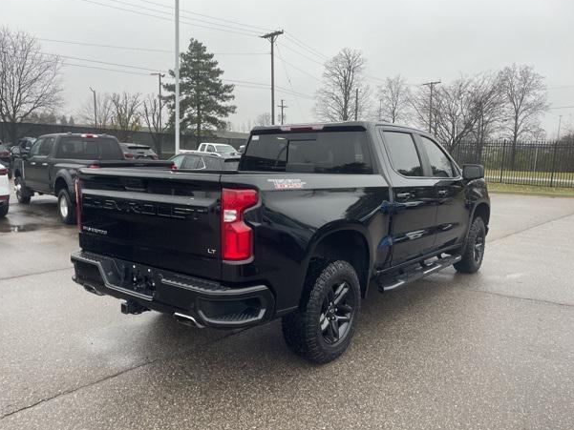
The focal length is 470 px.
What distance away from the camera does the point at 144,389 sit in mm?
3160

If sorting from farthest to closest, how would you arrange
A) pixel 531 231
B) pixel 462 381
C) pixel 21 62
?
1. pixel 21 62
2. pixel 531 231
3. pixel 462 381

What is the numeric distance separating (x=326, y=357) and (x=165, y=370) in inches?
47.2

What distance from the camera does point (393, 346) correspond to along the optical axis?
13.0 ft

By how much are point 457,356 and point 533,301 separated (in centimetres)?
207

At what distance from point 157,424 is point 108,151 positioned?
29.7 feet

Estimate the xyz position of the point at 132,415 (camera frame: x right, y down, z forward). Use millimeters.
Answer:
(-946, 1226, 2842)

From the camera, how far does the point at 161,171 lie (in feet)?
12.0

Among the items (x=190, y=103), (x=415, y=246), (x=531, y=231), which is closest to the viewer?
(x=415, y=246)

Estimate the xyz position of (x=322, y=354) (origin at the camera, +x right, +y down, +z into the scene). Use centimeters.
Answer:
(26, 104, 347)

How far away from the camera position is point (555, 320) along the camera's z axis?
4.65 m

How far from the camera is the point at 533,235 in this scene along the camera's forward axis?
9767mm

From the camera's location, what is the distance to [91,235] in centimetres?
382

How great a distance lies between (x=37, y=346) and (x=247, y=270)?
6.98 feet

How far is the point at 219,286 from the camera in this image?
290 centimetres

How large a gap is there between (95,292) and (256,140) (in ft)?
7.47

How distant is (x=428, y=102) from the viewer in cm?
3721

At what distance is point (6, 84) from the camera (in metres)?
31.1

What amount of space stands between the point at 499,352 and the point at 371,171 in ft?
6.11

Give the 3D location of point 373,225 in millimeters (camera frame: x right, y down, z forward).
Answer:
(734, 89, 3930)

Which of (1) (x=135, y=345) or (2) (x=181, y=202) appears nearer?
(2) (x=181, y=202)

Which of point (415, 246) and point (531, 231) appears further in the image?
point (531, 231)

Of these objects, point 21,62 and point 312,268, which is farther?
point 21,62
